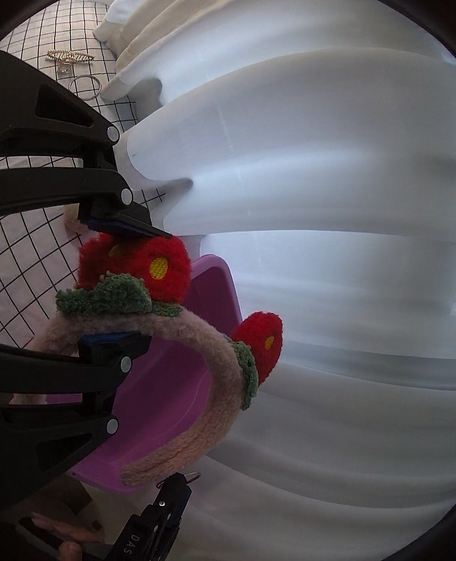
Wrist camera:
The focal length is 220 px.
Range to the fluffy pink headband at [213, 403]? approx. 13.3 cm
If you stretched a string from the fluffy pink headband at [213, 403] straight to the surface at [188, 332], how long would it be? approx. 6.8 cm
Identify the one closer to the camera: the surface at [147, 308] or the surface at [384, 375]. the surface at [147, 308]
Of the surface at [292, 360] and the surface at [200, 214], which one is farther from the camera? the surface at [292, 360]
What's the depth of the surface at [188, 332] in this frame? approx. 10.3 cm
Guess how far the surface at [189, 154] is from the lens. approx. 25.2 cm
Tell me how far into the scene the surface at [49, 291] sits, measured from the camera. approx. 26.6 cm
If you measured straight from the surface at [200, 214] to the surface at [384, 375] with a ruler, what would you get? approx. 45.6 cm
